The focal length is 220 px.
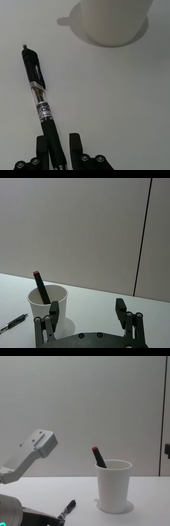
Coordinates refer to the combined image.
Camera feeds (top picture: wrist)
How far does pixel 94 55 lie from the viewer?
0.795ft

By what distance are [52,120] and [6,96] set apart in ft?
0.181

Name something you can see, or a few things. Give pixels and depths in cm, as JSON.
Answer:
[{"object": "pen", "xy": [41, 104], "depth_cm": 19.7}]

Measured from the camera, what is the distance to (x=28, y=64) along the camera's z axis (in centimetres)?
21.9

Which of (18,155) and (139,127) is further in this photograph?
(139,127)

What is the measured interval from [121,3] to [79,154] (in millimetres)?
130

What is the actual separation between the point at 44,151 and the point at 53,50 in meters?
0.120

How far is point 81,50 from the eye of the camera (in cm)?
24.5

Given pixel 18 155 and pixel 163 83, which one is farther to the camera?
pixel 163 83

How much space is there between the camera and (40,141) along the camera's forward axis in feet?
0.567

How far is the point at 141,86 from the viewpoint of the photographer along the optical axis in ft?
0.736

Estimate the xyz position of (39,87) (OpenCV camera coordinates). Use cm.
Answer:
(-4.4, 0.2, 20.7)

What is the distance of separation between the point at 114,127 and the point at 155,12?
16.5cm

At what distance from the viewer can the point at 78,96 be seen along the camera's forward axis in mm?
213

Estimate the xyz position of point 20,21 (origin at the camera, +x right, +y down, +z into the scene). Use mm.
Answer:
(-82, -82, 268)

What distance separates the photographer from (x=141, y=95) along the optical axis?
219 millimetres

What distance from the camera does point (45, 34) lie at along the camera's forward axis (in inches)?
10.12

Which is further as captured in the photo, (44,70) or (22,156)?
(44,70)
